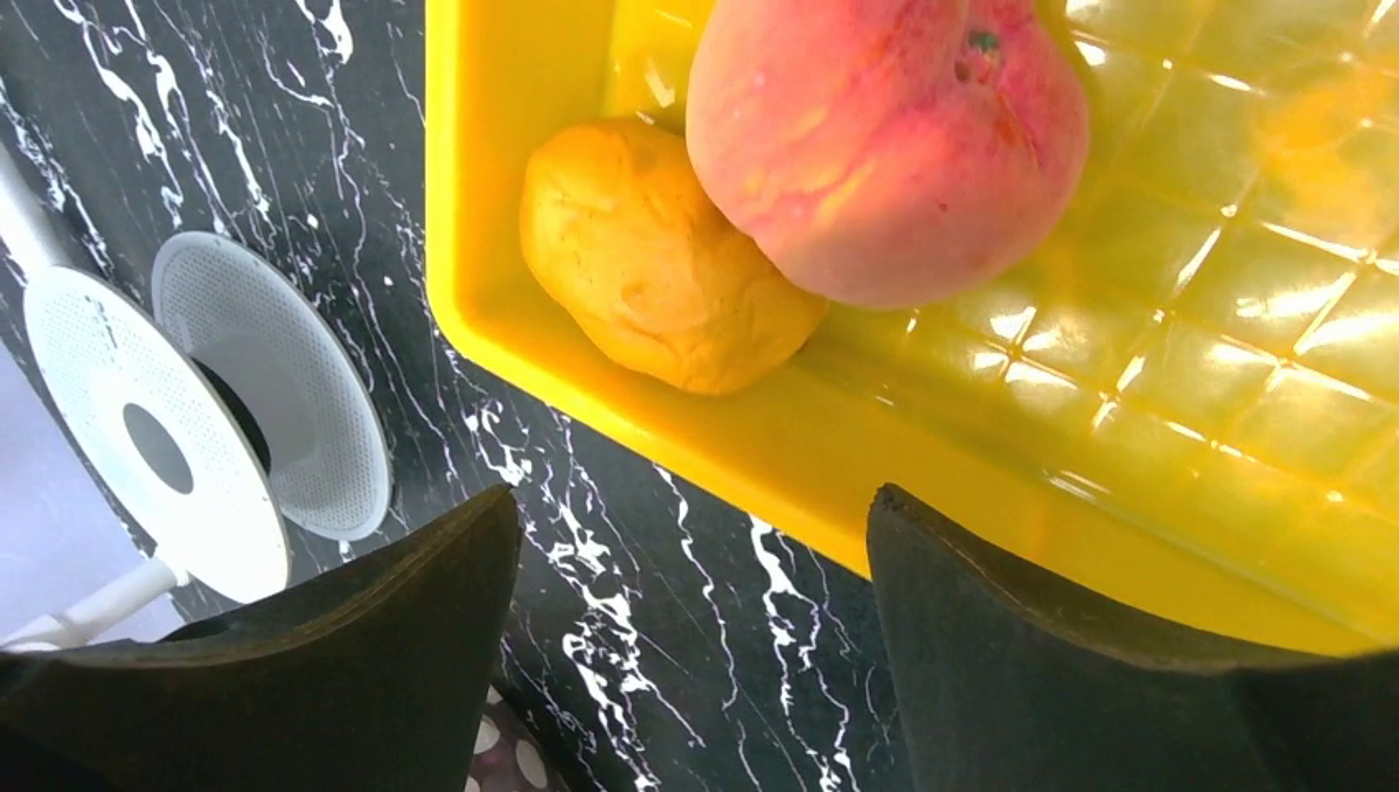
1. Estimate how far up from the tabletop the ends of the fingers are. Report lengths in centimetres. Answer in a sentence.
The tool tip's height over the tabletop is 10 cm.
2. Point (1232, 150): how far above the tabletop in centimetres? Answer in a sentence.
Point (1232, 150) is 0 cm above the tabletop.
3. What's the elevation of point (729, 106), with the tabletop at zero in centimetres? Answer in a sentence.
Point (729, 106) is 7 cm above the tabletop.
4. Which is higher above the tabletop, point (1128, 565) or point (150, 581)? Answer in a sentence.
Of point (1128, 565) and point (150, 581), point (150, 581) is higher.
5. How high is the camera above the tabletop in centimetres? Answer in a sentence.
The camera is 20 cm above the tabletop.
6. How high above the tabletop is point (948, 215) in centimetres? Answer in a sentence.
Relative to the tabletop, the height of point (948, 215) is 7 cm.
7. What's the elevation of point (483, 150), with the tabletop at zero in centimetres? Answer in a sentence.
Relative to the tabletop, the height of point (483, 150) is 5 cm.
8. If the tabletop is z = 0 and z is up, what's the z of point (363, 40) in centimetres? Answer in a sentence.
Point (363, 40) is 0 cm above the tabletop.
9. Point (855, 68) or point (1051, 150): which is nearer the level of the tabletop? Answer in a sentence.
The one that's lower is point (1051, 150).
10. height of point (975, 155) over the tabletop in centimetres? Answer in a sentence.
Point (975, 155) is 7 cm above the tabletop.
